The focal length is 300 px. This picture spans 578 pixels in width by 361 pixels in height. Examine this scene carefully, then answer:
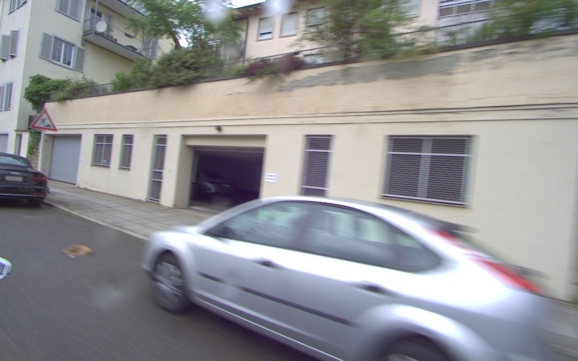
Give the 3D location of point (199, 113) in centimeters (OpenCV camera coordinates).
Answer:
(-307, -245, 1005)

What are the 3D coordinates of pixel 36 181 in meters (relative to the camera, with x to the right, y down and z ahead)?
(-7.10, -0.19, 8.30)

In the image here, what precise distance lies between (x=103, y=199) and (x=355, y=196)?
924 centimetres

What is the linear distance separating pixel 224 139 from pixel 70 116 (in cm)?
1069

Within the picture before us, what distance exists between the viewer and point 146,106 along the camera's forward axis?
459 inches

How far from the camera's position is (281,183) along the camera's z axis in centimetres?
819

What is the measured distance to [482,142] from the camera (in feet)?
19.0

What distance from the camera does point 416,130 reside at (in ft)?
21.1

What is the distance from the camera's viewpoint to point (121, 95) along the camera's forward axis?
1265cm

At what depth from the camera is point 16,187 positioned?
7.52 metres

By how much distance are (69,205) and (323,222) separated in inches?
383

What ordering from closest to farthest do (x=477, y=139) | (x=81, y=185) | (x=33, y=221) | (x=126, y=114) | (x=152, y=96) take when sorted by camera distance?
(x=477, y=139), (x=33, y=221), (x=152, y=96), (x=126, y=114), (x=81, y=185)

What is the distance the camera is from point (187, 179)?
35.8 ft

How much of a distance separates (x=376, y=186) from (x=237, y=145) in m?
4.66

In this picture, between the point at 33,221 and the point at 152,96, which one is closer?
the point at 33,221

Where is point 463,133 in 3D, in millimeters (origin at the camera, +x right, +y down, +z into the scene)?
(3469, -1056, 5952)

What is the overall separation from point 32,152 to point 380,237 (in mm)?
22093

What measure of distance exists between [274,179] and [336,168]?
188 centimetres

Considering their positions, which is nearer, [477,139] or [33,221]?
[477,139]

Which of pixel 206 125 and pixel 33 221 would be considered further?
pixel 206 125

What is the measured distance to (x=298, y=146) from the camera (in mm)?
7943

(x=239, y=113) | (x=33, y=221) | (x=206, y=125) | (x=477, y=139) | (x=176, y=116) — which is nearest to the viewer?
(x=477, y=139)

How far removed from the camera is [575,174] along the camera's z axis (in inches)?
200
